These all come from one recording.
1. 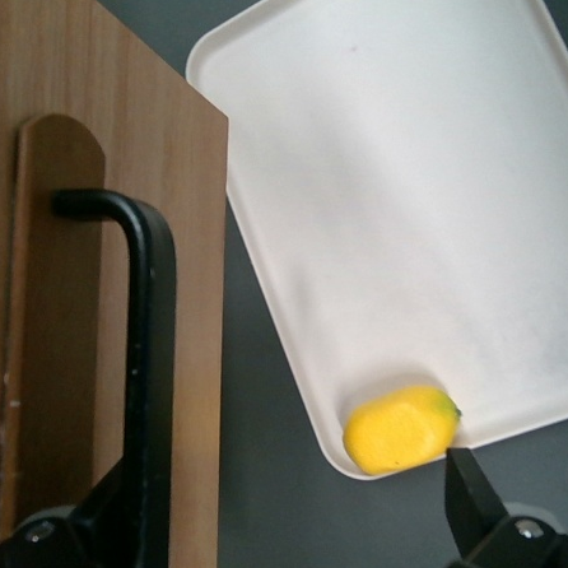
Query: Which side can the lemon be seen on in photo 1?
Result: Right.
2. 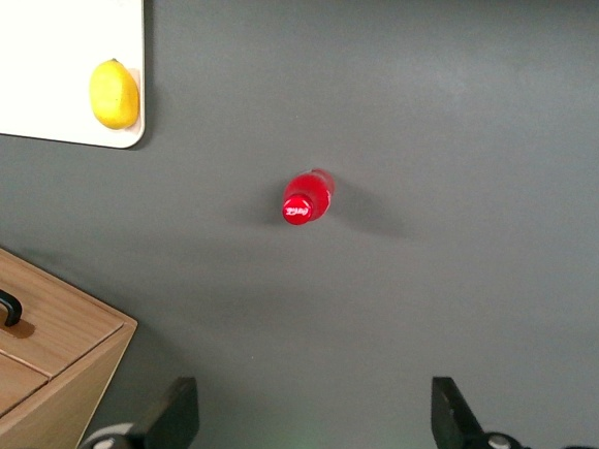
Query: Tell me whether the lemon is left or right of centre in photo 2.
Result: Left.
